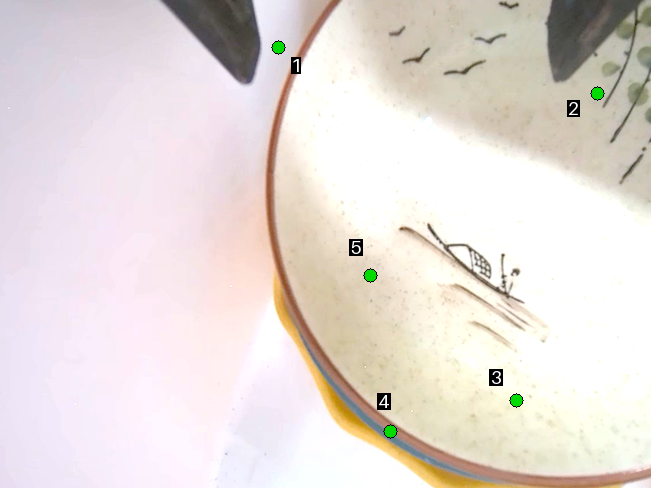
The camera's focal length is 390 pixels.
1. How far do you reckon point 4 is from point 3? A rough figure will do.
4 cm
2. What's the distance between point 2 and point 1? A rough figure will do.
12 cm
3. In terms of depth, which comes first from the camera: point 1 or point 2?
point 2
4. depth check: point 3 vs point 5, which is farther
point 5
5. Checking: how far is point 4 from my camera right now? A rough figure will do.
11 cm
